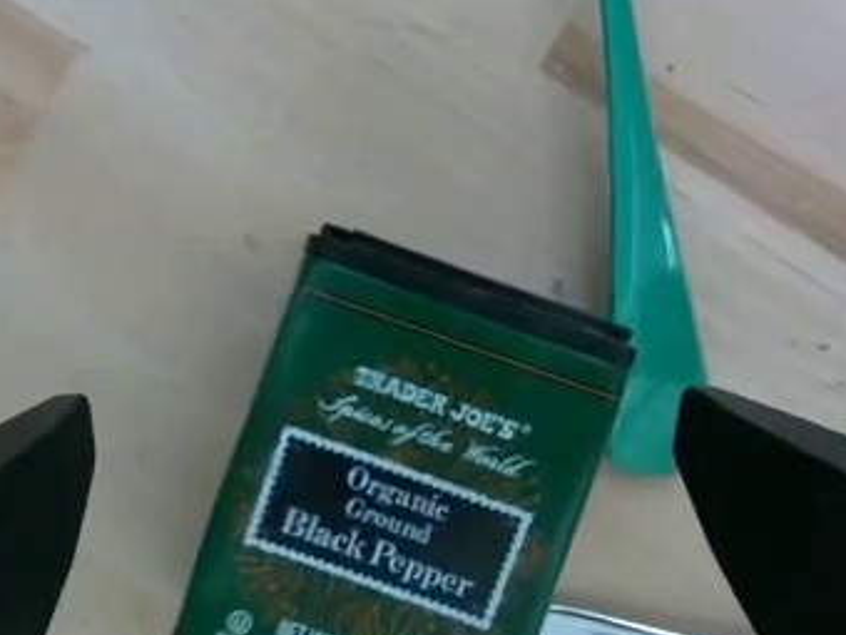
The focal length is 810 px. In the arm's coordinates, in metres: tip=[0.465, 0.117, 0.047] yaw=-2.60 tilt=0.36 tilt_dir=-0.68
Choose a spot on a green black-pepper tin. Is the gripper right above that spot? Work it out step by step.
Green black-pepper tin: pixel (394, 489)
Going straight down, the gripper lands at: (412, 412)
Offset right in the picture ≈ -0.003 m
Offset up in the picture ≈ -0.012 m
Picture right, in the arm's axes = (cos(yaw), sin(yaw)) = (cos(-2.60), sin(-2.60)) = (-0.857, -0.516)
Picture up, in the arm's axes = (-sin(yaw), cos(yaw)) = (0.516, -0.857)
Move = offset right * picture right + offset up * picture up = -0.003 * (-0.857, -0.516) + (-0.012) * (0.516, -0.857) = (-0.004, 0.012) m
New position = tip + move = (0.465, 0.117) + (-0.004, 0.012) = (0.461, 0.129) m
Distance to move = sqrt((-0.004)^2 + 0.012^2) = 0.013 m
Lined up (within 0.02 m)? 0.013 < 0.02, so yes
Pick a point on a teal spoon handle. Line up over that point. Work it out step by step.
Teal spoon handle: pixel (630, 230)
Going straight down, the gripper lands at: (412, 412)
Offset right in the picture ≈ 0.041 m
Offset up in the picture ≈ 0.031 m
Picture right, in the arm's axes = (cos(yaw), sin(yaw)) = (cos(-2.60), sin(-2.60)) = (-0.857, -0.516)
Picture up, in the arm's axes = (-sin(yaw), cos(yaw)) = (0.516, -0.857)
Move = offset right * picture right + offset up * picture up = 0.041 * (-0.857, -0.516) + 0.031 * (0.516, -0.857) = (-0.019, -0.048) m
New position = tip + move = (0.465, 0.117) + (-0.019, -0.048) = (0.446, 0.069) m
Distance to move = sqrt((-0.019)^2 + (-0.048)^2) = 0.052 m
Lined up before the move (within 0.02 m)? 0.052 >= 0.02, so no
